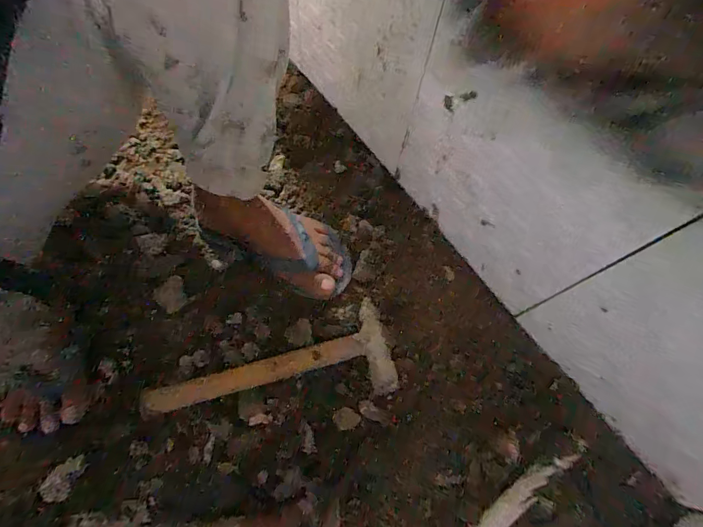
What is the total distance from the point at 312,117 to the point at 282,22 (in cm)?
39.3

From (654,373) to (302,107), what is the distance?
0.583 metres

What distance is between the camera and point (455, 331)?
0.529 metres

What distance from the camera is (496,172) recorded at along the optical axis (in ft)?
1.283

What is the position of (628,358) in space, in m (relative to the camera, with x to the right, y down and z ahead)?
(0.264, 0.090, 0.389)

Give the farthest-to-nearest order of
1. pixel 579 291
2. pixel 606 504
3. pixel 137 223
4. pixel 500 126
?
pixel 137 223, pixel 606 504, pixel 579 291, pixel 500 126

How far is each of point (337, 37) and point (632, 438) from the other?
1.933 feet

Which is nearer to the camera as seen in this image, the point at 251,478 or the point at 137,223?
the point at 251,478

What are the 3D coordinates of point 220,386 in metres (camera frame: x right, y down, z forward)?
(-0.158, 0.147, 0.475)

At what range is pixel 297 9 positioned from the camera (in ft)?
1.743

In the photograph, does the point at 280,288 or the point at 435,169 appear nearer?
the point at 435,169

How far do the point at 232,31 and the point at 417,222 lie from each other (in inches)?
15.44

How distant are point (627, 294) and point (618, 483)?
0.257m

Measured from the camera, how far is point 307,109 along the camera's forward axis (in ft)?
2.134

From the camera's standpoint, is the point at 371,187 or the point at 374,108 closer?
the point at 374,108

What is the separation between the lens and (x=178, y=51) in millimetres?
251

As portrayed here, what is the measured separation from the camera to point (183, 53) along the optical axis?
0.831ft

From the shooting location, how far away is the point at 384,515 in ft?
1.589

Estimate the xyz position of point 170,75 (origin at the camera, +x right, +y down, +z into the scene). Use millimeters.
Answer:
(-130, -135, 271)

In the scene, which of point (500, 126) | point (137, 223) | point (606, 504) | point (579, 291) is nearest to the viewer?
point (500, 126)

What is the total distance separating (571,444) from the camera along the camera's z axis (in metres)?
0.495

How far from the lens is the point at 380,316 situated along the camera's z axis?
0.535m

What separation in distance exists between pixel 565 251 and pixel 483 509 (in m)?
0.317
